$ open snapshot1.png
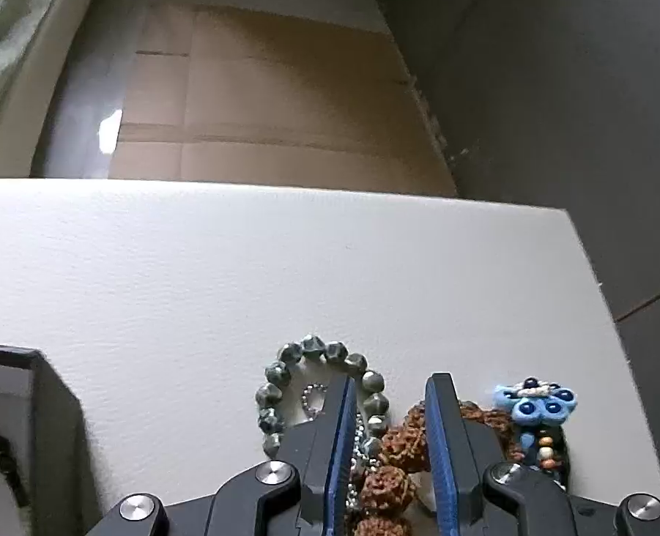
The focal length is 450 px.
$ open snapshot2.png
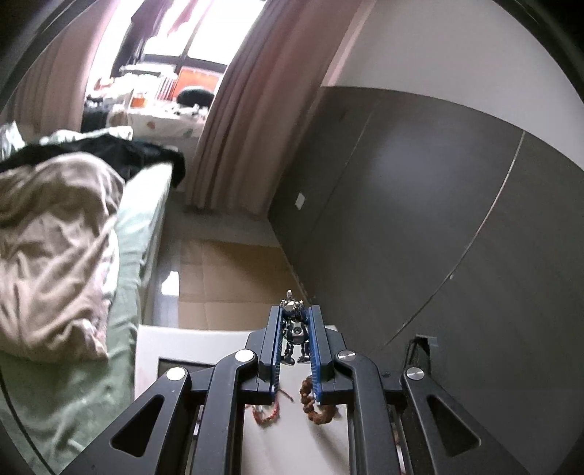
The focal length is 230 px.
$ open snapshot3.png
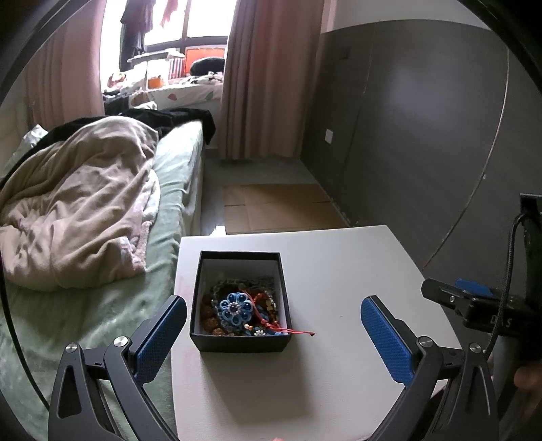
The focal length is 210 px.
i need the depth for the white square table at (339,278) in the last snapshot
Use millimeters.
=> 323 mm
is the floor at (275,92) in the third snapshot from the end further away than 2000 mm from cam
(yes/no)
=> No
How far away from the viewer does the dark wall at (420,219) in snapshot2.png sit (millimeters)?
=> 701 mm
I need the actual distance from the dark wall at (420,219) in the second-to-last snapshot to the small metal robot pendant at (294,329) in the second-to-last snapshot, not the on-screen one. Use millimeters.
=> 756 mm
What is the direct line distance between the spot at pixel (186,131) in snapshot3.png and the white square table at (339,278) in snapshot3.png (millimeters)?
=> 928 mm
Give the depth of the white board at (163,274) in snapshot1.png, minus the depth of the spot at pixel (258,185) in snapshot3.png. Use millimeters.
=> -1194 mm
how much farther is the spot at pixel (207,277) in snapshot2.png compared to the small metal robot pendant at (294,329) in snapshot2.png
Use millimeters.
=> 994 mm
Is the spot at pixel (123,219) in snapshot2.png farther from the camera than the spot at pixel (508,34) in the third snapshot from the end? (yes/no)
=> No
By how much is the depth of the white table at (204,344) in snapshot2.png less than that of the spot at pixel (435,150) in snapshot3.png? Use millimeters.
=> 165 mm
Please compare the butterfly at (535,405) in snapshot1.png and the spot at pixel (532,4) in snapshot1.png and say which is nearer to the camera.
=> The butterfly at (535,405) in snapshot1.png
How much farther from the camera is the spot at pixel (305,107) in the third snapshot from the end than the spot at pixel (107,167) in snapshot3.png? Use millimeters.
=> 540 mm
